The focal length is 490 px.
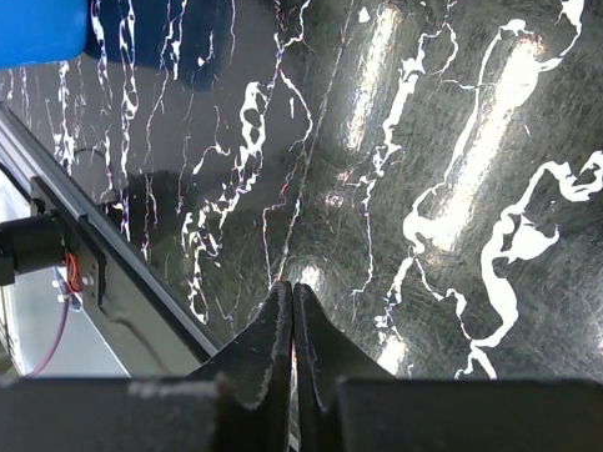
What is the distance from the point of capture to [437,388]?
3.4 cm

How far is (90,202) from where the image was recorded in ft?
1.69

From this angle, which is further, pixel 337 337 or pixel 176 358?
pixel 176 358

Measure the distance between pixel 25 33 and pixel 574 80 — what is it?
1.300 feet

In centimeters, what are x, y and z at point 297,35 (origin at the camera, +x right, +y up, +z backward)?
(-0.2, 10.0, -25.7)

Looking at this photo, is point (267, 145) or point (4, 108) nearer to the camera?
point (267, 145)

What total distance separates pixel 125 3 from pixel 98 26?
0.185ft

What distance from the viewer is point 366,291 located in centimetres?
26.1

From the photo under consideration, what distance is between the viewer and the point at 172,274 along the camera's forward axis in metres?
0.41

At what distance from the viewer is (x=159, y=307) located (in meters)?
0.45

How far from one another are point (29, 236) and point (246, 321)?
1.056 feet

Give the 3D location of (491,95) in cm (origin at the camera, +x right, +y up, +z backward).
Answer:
(7.4, 5.1, -19.2)

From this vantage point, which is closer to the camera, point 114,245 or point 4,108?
point 114,245

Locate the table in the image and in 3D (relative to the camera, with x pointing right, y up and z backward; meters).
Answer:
[456,111], at (0.064, 0.047, -0.204)

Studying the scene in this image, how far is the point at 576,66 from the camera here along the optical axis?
6.64 inches

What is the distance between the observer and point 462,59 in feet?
0.65

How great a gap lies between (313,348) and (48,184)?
59.0 centimetres

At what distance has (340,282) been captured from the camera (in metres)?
0.27
